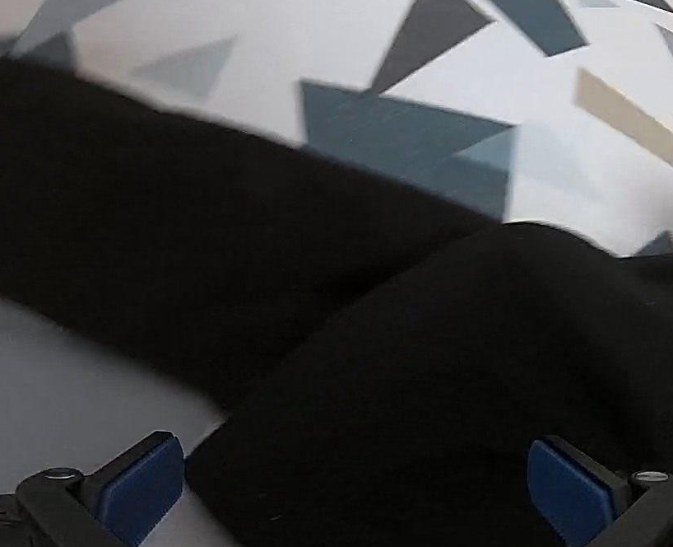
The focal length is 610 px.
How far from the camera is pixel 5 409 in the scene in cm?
17.8

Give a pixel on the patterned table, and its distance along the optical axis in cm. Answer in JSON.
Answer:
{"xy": [434, 31], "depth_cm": 34.2}

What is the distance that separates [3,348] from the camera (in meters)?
0.19

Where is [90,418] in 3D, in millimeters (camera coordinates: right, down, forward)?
(-79, 46, 183)

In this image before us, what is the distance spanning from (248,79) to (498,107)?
133 mm

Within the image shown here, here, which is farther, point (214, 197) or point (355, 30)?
point (355, 30)

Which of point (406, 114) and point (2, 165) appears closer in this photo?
point (2, 165)

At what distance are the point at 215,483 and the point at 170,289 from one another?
6.9 cm

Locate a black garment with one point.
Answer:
(434, 313)

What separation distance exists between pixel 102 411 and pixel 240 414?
0.05 meters

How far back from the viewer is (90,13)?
28.9 centimetres

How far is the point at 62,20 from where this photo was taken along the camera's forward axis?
0.28m

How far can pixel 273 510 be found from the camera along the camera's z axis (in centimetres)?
17.4

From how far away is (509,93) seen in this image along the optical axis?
326 millimetres

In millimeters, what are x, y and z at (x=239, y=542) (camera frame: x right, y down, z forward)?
(-30, 80, 172)

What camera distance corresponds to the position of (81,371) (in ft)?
0.63

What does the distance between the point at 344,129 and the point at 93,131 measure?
0.366ft

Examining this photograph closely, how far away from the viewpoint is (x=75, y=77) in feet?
0.81

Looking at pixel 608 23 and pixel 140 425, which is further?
pixel 608 23
